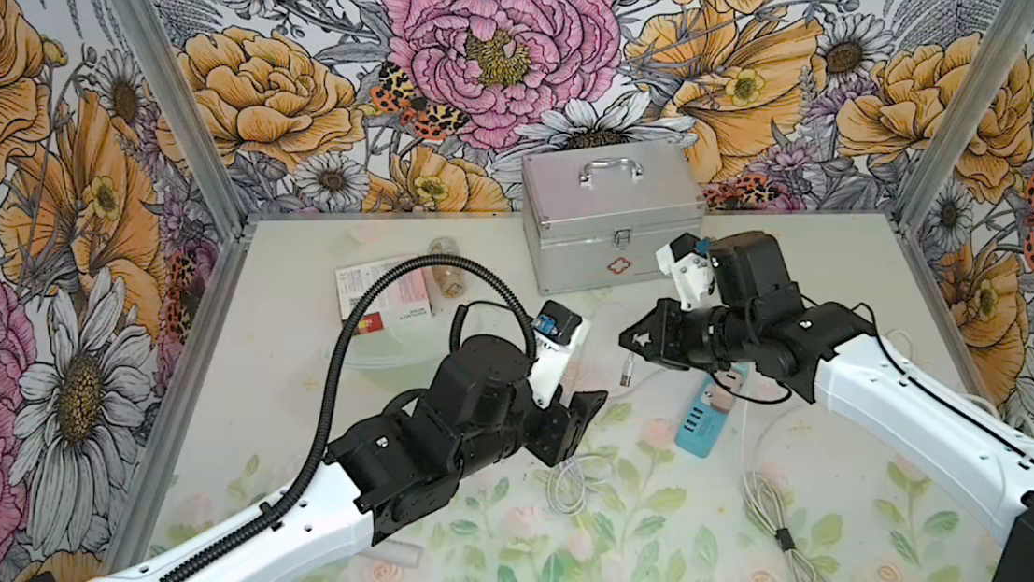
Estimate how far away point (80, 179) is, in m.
0.863
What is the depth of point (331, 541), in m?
0.495
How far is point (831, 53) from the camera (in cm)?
104.0
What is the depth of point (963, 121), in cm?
109.8
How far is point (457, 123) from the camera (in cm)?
113.2
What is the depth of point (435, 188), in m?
1.240
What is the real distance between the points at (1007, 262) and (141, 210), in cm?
124.0
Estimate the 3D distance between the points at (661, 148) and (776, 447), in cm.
49.5
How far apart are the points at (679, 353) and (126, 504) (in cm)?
77.5
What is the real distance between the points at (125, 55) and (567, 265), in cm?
67.6
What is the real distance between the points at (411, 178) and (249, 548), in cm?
83.2
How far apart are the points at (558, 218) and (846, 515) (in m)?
0.543
